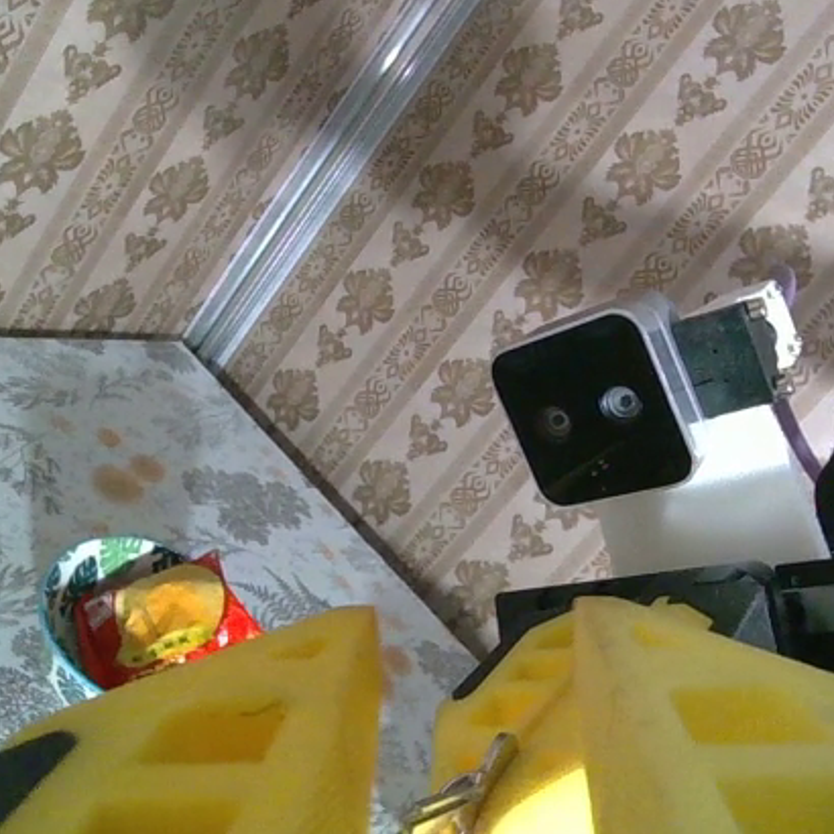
In the camera picture, the jaws need to travel toward the key near x=466, y=786 by going down.
